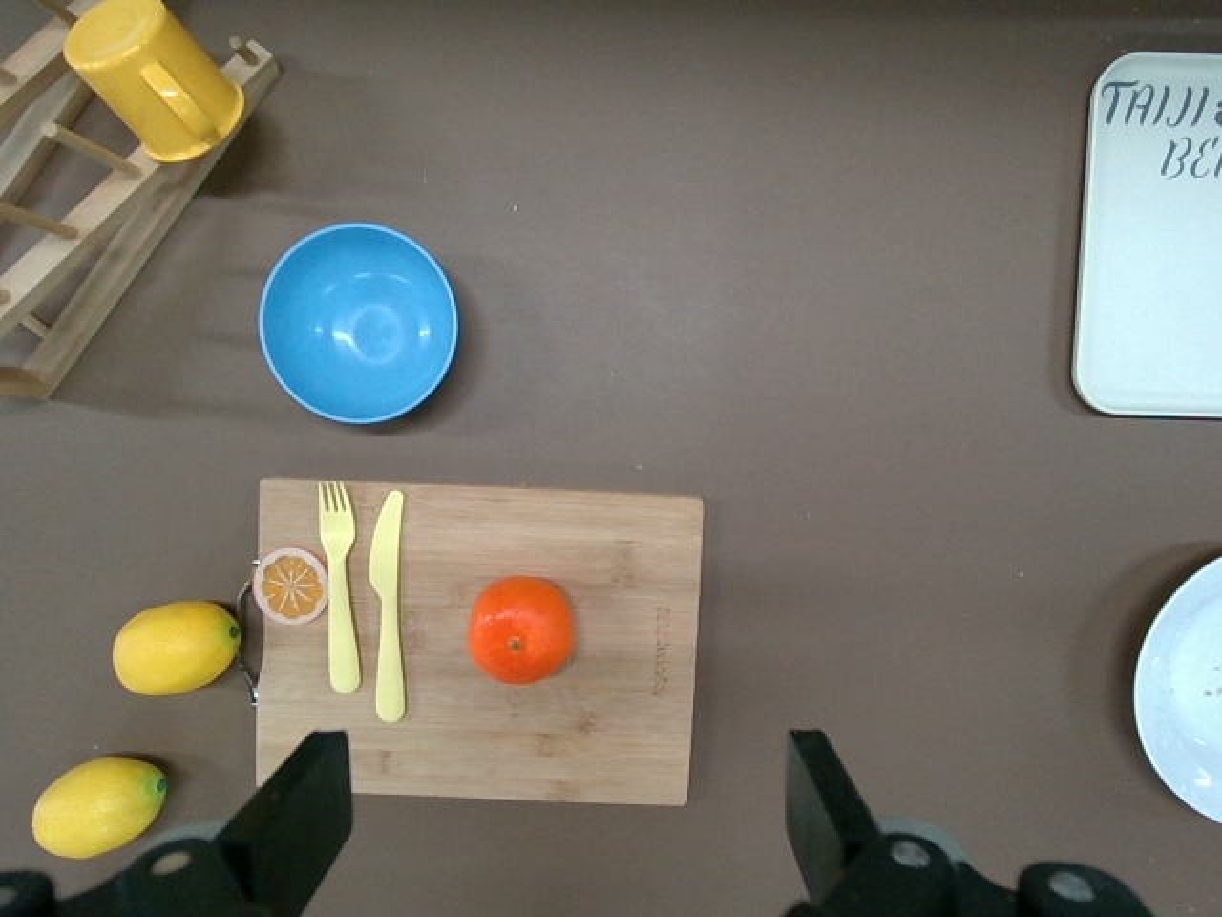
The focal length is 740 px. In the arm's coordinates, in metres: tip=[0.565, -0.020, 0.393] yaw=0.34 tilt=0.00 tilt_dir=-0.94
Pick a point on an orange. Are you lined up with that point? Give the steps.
Orange: pixel (520, 631)
Spot straight below the gripper: (603, 503)
Error right in the image ≈ -0.057 m
Error up in the image ≈ -0.076 m
Image right, in the arm's axes = (cos(yaw), sin(yaw)) = (cos(0.34), sin(0.34)) = (0.943, 0.333)
Image up, in the arm's axes = (-sin(yaw), cos(yaw)) = (-0.333, 0.943)
Move = error right × image right + error up × image up = -0.057 × (0.943, 0.333) + (-0.076) × (-0.333, 0.943) = (-0.028, -0.091) m
New position = tip + move = (0.565, -0.020) + (-0.028, -0.091) = (0.537, -0.111) m
Length of the move = √((-0.028)² + (-0.091)²) = 0.095 m
Lined up (within 0.02 m)? 0.095 ≥ 0.02, so no
